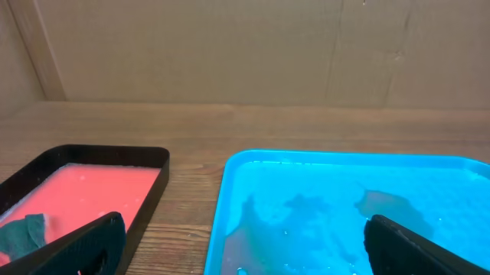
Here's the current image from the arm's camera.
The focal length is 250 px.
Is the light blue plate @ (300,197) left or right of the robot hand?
right
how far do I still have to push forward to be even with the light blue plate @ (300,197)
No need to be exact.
20cm
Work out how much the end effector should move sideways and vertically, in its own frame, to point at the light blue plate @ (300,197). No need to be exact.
7cm to the right, 15cm down
